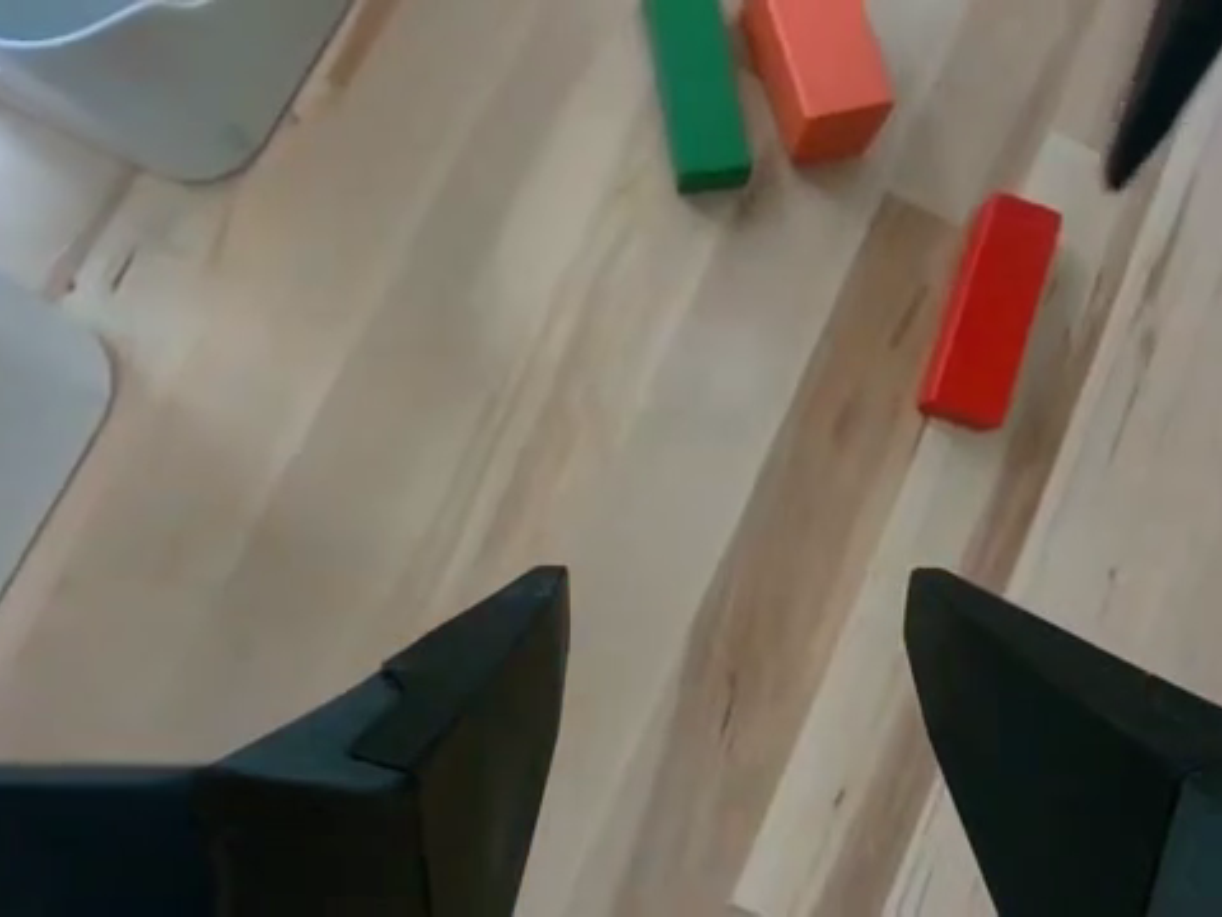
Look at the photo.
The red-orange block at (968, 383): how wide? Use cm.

around 2.7 cm

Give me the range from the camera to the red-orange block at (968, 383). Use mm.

around 256 mm

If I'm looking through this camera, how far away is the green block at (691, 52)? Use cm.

around 26.8 cm

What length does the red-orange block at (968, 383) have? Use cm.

around 7.5 cm

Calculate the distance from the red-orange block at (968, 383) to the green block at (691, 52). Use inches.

around 5.5 in

